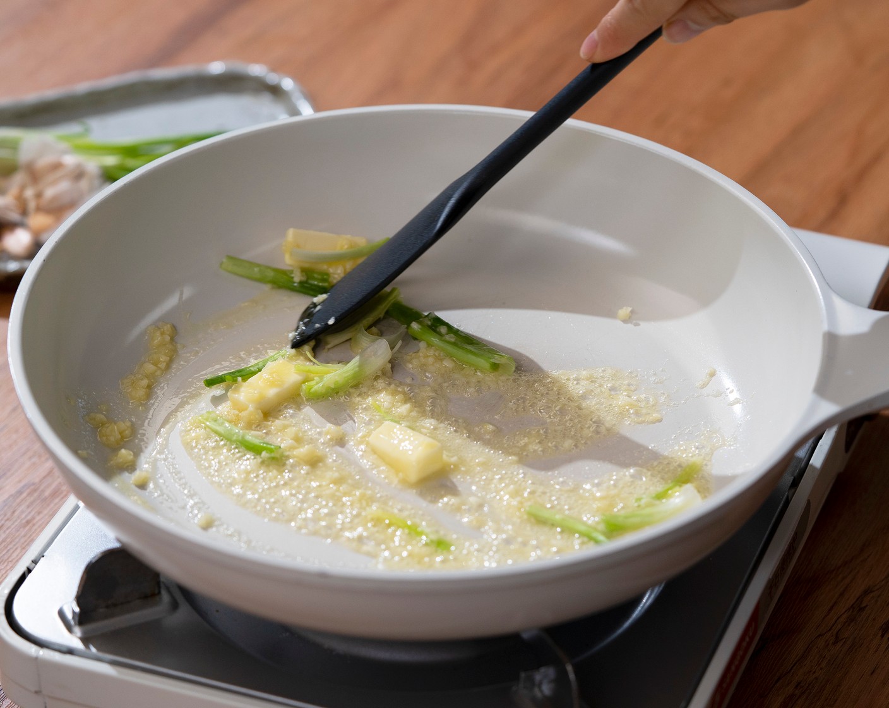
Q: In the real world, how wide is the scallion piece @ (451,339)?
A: The scallion piece @ (451,339): about 0.9 centimeters.
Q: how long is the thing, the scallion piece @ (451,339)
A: Somewhere around 4.8 centimeters.
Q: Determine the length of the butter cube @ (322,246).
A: Estimated 2.9 centimeters.
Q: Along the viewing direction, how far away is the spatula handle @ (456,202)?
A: The depth is 46.5 centimeters.
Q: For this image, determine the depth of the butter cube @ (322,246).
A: The depth is 50.6 centimeters.
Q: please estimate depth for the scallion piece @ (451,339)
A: Its depth is about 47.3 centimeters.
